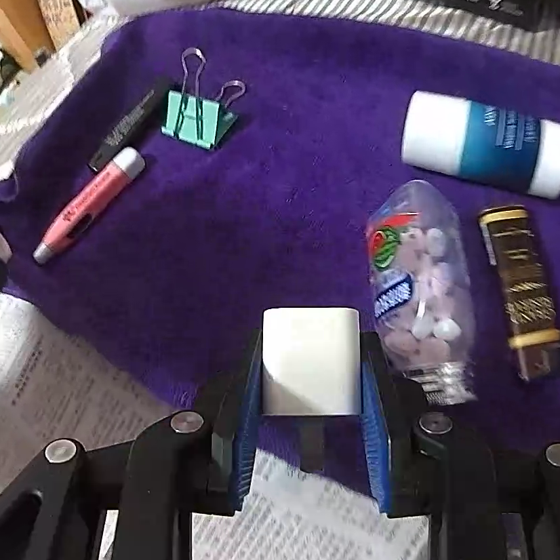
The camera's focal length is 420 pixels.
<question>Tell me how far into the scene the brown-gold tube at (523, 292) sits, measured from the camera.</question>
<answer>15.2 cm.</answer>
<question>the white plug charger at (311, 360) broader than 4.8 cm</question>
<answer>No.</answer>
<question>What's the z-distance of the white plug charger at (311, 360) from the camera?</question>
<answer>10.3 cm.</answer>
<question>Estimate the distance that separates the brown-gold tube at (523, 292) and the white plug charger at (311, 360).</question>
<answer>9.9 cm.</answer>
